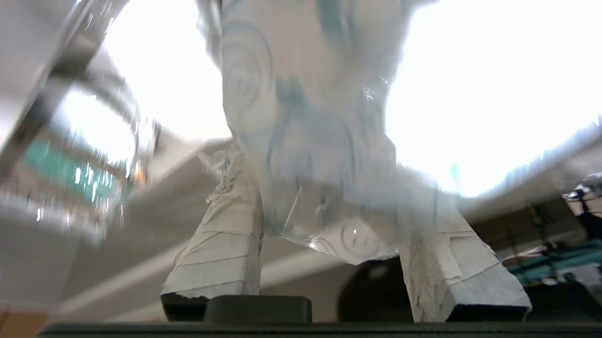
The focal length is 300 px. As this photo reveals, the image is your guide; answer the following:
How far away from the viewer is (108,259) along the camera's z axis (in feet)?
2.12

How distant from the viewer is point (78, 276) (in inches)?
24.80

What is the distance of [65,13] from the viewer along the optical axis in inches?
9.77

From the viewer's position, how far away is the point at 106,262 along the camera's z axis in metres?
0.65

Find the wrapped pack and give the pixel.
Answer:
[305,140]

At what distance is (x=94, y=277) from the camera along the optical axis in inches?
25.14

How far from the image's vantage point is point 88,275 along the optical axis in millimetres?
638

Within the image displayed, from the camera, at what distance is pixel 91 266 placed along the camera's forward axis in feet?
2.12

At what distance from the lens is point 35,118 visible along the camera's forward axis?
32.6cm
